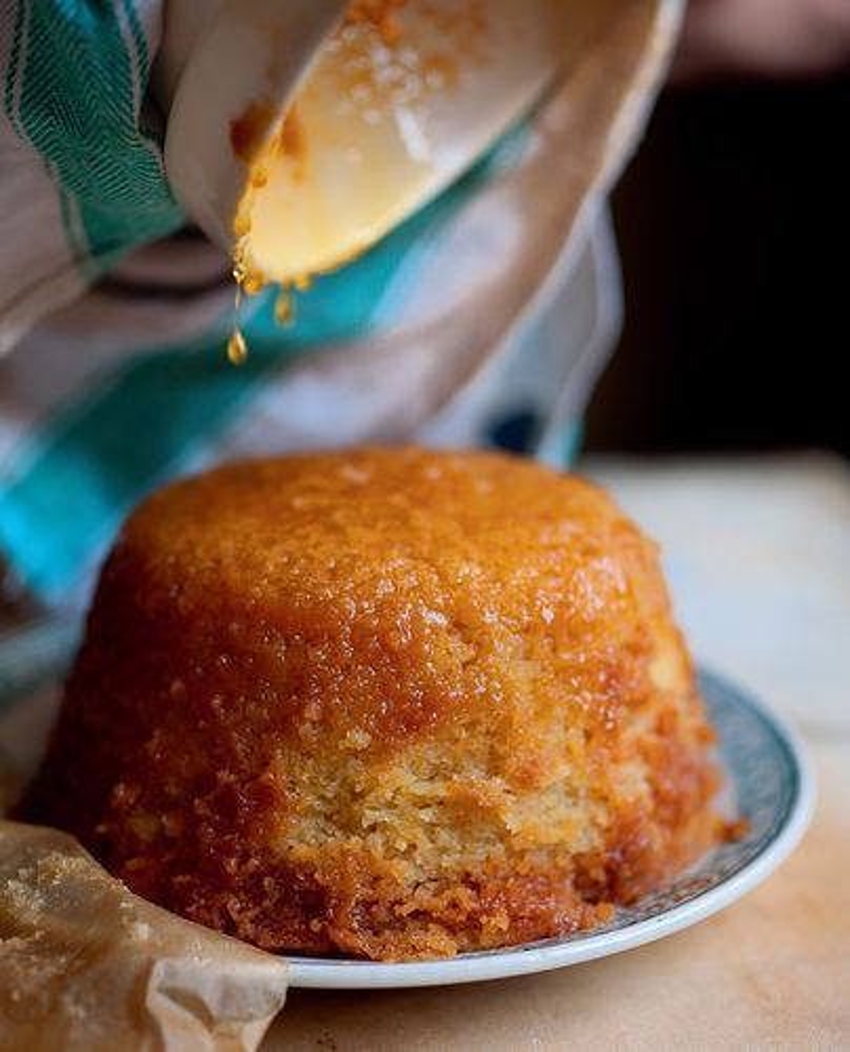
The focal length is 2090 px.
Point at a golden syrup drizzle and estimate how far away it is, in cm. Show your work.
Location: (240, 289)
Opposite edges: (236, 365), (240, 224)
Size in the image = √((240 − 236)² + (365 − 224)²) = 141 px
Real size ≈ 3.3 cm
Depth = focal length × real size / size in the image = 2090 × 3.3 / 141 = 48.9 cm
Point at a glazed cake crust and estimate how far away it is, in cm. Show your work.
Location: (383, 710)
Opposite edges: (68, 697), (705, 722)
Size in the image = √((705 − 68)² + (722 − 697)²) = 637 px
Real size ≈ 14.3 cm
Depth = focal length × real size / size in the image = 2090 × 14.3 / 637 = 46.9 cm
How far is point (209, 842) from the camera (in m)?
0.460
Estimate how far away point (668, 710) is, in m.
0.501
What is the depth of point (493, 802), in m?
0.458
